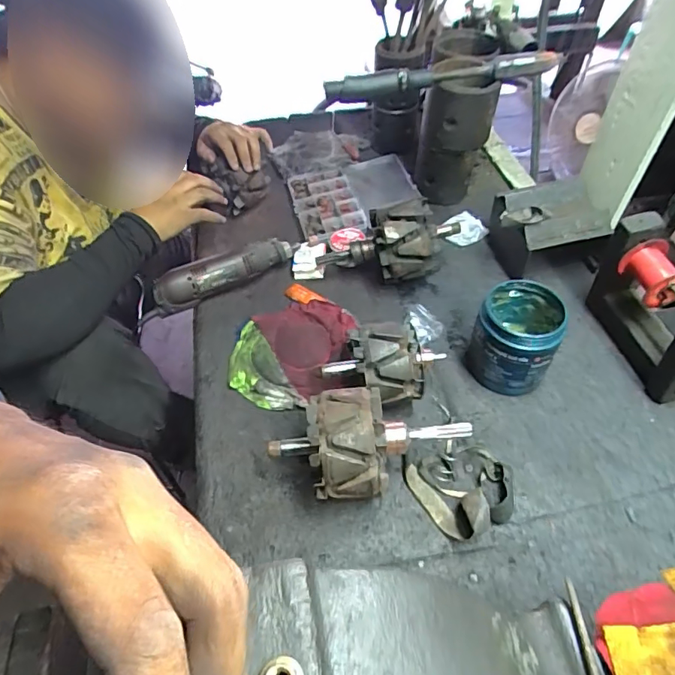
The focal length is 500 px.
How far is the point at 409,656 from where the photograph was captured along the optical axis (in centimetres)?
20.9

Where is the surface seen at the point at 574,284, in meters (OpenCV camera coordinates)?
(0.326, -0.072, 0.689)

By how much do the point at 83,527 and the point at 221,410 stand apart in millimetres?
457

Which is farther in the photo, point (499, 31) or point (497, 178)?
point (497, 178)

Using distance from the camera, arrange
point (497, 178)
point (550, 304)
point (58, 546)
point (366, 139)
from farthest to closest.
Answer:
point (366, 139), point (497, 178), point (550, 304), point (58, 546)

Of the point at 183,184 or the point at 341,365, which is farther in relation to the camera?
the point at 183,184

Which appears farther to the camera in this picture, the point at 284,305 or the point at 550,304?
the point at 284,305

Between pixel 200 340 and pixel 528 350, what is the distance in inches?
16.07

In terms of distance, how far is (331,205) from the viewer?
31.76 inches

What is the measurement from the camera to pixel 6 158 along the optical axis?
631 millimetres

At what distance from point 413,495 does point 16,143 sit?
66.5 cm

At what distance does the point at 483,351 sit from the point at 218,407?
31.4 cm

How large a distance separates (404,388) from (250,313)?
0.860ft

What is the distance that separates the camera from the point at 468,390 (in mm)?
606

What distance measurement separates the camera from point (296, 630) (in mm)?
201

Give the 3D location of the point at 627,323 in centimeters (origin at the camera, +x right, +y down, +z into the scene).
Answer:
(35.8, -1.7, 61.9)

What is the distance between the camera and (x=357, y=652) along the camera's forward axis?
203 millimetres

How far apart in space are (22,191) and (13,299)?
6.14 inches

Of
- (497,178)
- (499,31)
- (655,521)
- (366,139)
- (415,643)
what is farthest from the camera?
(366,139)

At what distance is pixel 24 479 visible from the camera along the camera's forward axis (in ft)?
0.474

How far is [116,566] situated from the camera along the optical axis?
135 mm

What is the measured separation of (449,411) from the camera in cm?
58.5

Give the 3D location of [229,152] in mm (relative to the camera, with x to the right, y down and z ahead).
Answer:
(-167, -286, 775)
